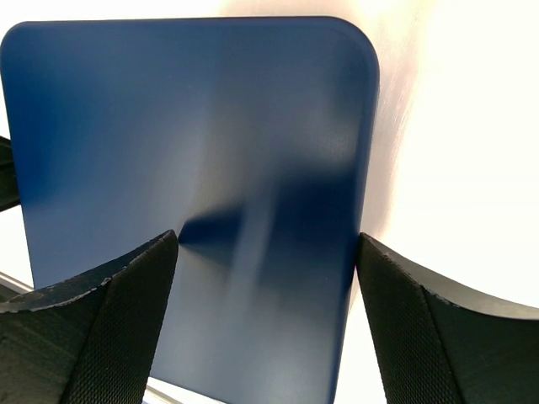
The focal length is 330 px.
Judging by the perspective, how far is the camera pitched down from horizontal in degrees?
65°

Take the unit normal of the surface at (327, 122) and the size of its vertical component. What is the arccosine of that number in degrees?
3°

